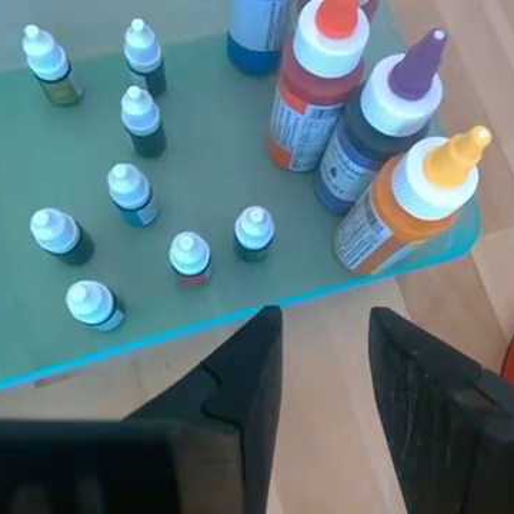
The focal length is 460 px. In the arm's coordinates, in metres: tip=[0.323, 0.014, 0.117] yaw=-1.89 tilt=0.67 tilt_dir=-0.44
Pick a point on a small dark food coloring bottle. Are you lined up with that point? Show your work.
Small dark food coloring bottle: at (59, 234)
Going straight down, the gripper lands at: (273, 371)
Error right in the image ≈ -0.096 m
Error up in the image ≈ 0.052 m
Image right, in the arm's axes = (cos(yaw), sin(yaw)) = (cos(-1.89), sin(-1.89)) = (-0.314, -0.949)
Image up, in the arm's axes = (-sin(yaw), cos(yaw)) = (0.949, -0.314)
Move = error right × image right + error up × image up = -0.096 × (-0.314, -0.949) + 0.052 × (0.949, -0.314) = (0.079, 0.075) m
New position = tip + move = (0.323, 0.014) + (0.079, 0.075) = (0.402, 0.089) m
Distance to move = √(0.079² + 0.075²) = 0.109 m
Lined up (within 0.02 m)? 0.109 ≥ 0.02, so no
